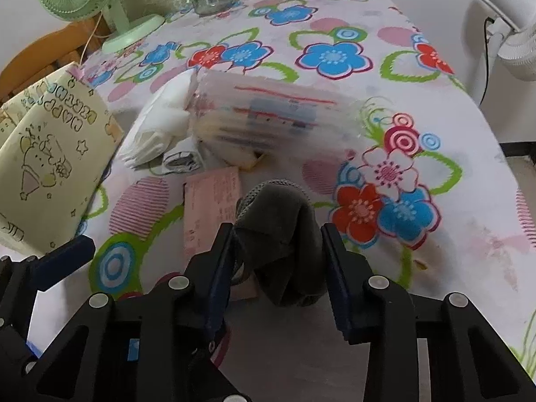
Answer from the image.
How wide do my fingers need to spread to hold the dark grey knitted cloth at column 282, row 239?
roughly 3.1 centimetres
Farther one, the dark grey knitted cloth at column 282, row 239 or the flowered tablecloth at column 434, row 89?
the flowered tablecloth
